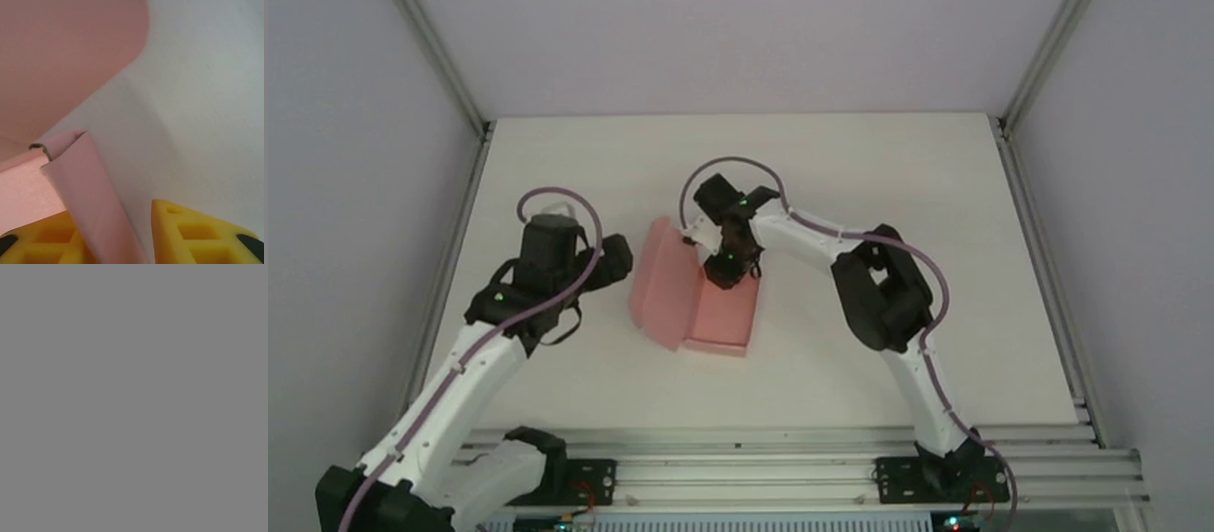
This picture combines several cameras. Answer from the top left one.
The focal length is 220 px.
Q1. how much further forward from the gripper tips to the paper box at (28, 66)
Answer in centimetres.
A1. 2.1 cm

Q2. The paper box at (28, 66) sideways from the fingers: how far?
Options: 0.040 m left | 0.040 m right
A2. 0.040 m left

